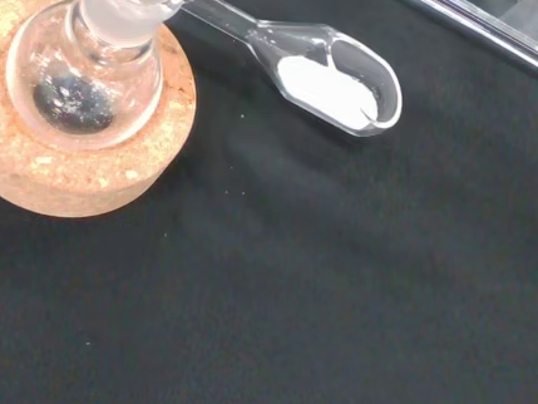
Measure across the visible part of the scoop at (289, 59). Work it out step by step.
Actual span ≈ 2.8 cm
Edge pixels: (276, 84), (308, 24)
Span in the image = √((308 - 276)² + (84 - 24)²) = 68 px
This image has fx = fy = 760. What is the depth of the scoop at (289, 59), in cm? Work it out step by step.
Depth = focal length × actual span / span in the image = 760 × 2.8 / 68 = 31.3 cm
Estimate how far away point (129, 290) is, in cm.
26.5
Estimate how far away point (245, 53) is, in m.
0.327
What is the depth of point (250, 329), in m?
0.278
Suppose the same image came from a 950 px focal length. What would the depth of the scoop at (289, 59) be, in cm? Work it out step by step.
Depth = focal length × actual span / span in the image = 950 × 2.8 / 68 = 39.1 cm
